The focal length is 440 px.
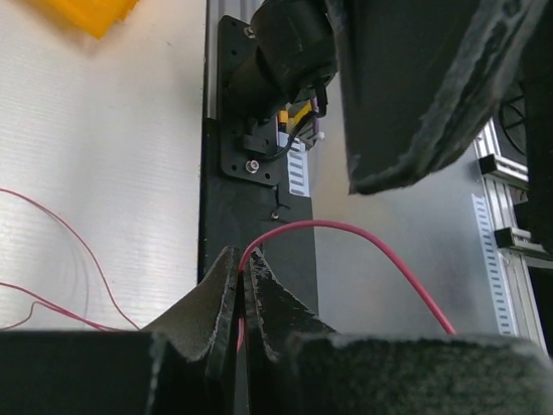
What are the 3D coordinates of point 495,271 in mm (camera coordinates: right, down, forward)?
(325, 96, 673)

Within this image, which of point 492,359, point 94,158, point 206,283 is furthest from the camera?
point 94,158

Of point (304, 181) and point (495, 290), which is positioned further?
point (495, 290)

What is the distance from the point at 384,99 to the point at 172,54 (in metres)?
0.414

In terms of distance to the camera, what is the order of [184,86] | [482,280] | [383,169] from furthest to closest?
1. [482,280]
2. [184,86]
3. [383,169]

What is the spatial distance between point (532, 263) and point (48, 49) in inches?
30.00

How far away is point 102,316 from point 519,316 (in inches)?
23.99

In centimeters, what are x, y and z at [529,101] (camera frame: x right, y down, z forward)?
(5.8, -2.4, 10.3)

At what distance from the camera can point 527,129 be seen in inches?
4.06

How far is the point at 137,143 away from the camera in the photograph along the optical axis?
38.2 cm

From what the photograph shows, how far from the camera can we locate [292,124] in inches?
19.78

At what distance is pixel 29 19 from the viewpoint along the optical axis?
355 millimetres

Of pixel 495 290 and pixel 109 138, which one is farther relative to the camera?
pixel 495 290

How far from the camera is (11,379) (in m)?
0.030

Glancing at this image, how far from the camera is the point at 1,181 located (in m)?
0.306

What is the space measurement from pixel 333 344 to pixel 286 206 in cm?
42.8

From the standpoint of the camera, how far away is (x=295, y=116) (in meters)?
0.505

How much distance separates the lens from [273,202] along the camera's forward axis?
455mm

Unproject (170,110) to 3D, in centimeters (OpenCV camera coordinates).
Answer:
(-10.2, -9.3, 41.3)

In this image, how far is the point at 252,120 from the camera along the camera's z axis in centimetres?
45.7

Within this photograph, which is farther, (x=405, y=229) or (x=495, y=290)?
(x=495, y=290)

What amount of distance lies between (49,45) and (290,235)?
11.19 inches

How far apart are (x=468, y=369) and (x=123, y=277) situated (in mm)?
340
